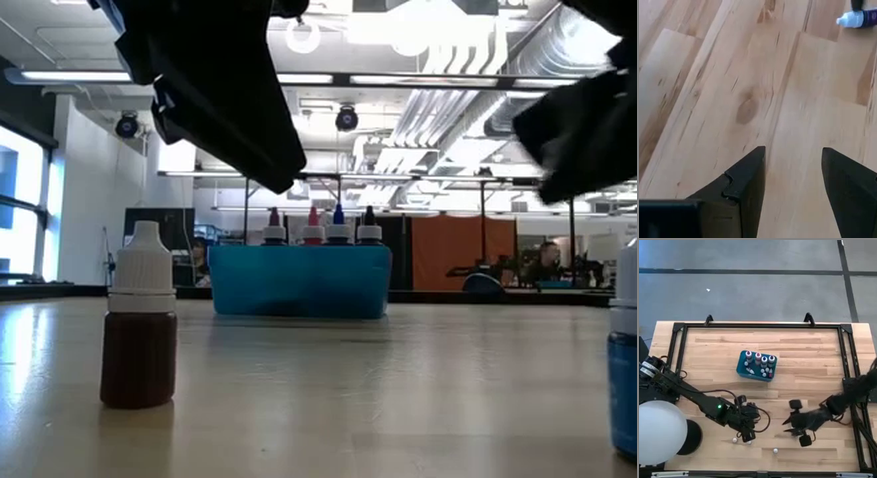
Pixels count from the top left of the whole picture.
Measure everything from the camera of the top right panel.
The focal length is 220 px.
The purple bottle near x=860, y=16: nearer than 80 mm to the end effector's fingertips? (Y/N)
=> N.
